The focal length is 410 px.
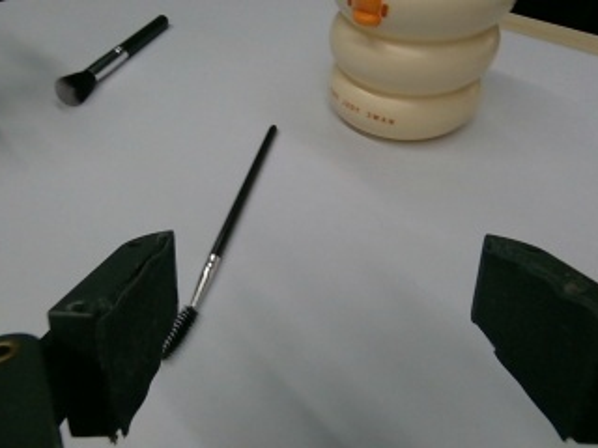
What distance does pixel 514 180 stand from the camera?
0.772ft

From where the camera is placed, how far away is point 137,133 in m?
0.277

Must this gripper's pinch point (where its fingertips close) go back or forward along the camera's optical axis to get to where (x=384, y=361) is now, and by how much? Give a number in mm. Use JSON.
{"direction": "forward", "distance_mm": 55}

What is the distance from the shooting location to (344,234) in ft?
0.697

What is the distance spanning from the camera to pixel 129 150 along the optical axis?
26.5 centimetres

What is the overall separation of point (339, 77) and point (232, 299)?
0.517 feet

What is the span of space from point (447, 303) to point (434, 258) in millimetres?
25

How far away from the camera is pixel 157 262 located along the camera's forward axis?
8.2 centimetres

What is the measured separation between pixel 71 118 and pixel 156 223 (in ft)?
0.452

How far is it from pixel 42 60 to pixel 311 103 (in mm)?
254

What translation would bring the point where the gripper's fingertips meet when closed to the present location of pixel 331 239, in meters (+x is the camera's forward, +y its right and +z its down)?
(0.098, 0.012, 0.000)

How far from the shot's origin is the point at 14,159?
0.863ft

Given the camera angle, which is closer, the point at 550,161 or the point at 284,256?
the point at 284,256

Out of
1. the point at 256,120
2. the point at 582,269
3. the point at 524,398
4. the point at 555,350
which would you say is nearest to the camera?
the point at 555,350

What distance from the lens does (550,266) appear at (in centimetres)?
8.2

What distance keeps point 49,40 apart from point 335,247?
1.205 ft

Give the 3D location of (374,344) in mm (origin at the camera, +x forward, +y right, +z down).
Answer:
(173, 32, 51)

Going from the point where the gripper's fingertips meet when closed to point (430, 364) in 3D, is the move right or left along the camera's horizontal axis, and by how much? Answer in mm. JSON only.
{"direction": "right", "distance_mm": 49}

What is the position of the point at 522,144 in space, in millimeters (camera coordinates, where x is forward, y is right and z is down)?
(256, 139, -49)

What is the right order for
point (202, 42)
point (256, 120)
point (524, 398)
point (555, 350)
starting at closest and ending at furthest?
point (555, 350), point (524, 398), point (256, 120), point (202, 42)

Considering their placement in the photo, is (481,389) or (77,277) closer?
(481,389)

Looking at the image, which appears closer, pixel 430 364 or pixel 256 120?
pixel 430 364

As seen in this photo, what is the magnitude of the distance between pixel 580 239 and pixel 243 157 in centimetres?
18.9

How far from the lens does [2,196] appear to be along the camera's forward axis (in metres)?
0.240

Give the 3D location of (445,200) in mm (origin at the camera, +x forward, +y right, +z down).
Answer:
(226, 81, -13)

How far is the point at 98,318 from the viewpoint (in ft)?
0.203

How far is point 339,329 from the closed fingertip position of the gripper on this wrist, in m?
0.076
